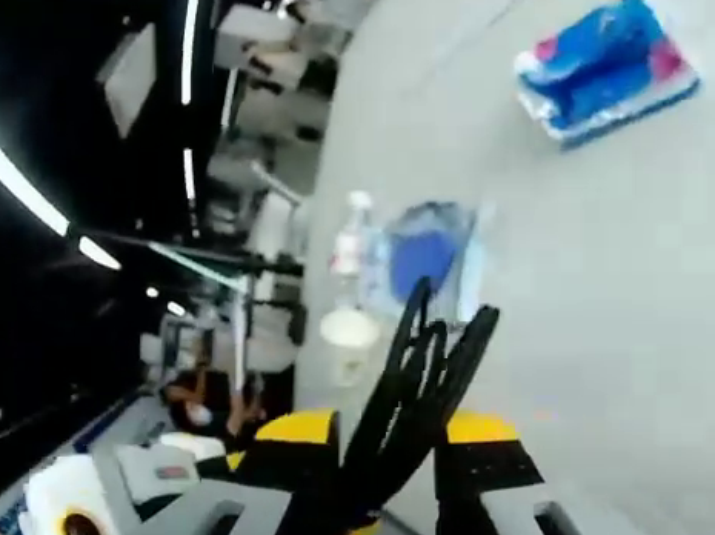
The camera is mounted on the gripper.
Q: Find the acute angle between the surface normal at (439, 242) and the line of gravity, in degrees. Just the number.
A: 3
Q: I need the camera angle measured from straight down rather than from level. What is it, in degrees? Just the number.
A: 68
